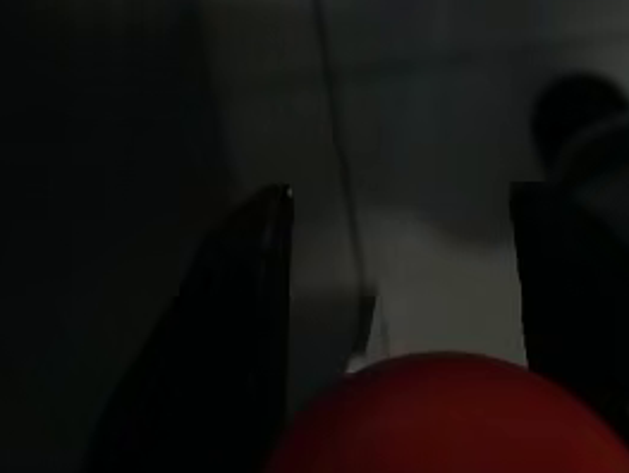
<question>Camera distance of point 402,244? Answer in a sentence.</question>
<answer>In this image, the depth of point 402,244 is roughly 680 millimetres.</answer>
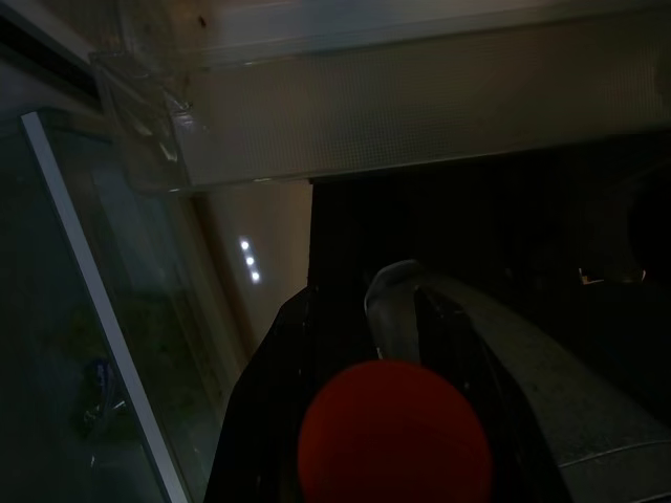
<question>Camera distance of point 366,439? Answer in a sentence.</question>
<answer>In this image, the depth of point 366,439 is roughly 61 millimetres.</answer>
